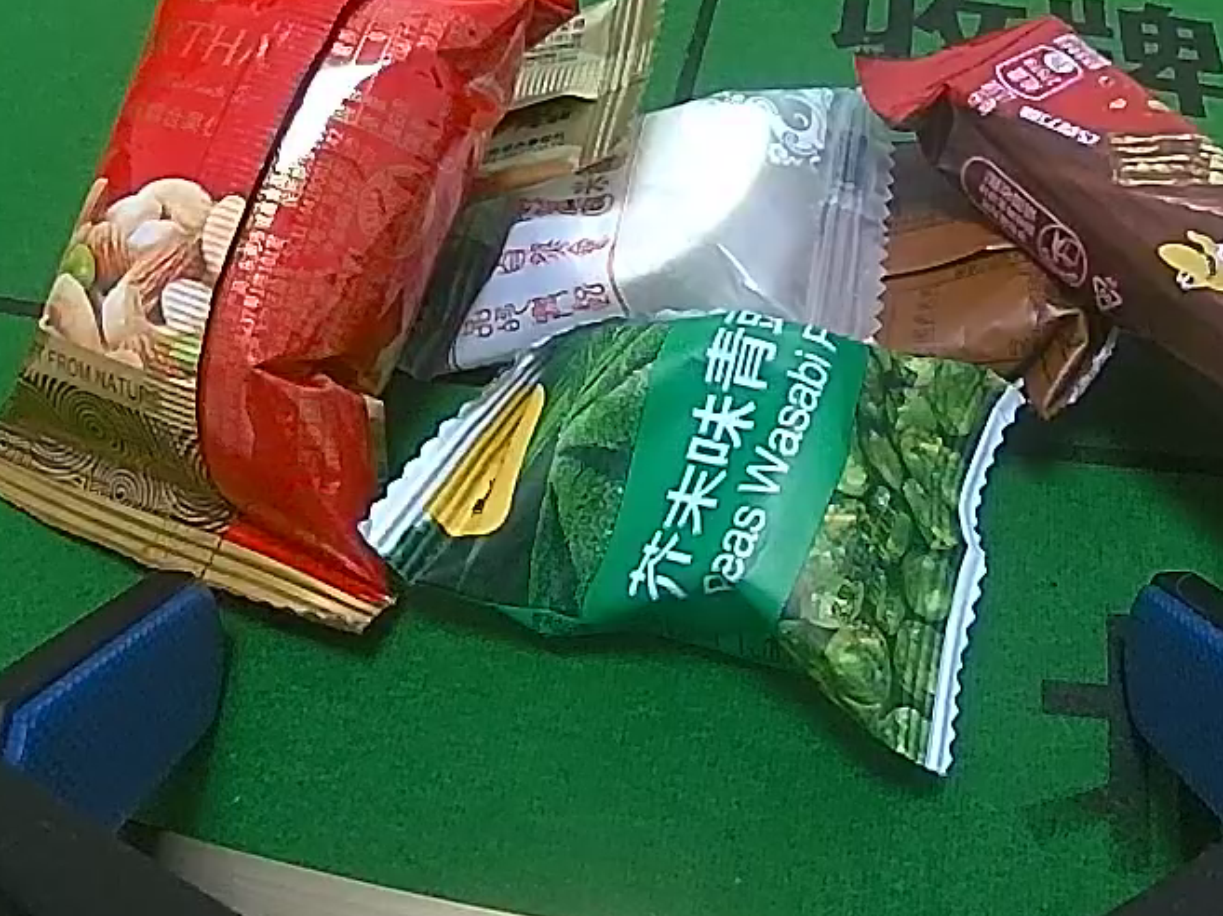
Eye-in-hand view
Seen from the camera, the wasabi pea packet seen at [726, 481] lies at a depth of 15 cm.
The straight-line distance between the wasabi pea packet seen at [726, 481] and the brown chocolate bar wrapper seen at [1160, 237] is 6 cm.
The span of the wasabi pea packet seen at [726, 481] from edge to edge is 4 cm.
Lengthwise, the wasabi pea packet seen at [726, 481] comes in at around 6 cm.
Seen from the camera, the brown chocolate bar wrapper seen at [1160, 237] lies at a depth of 16 cm.
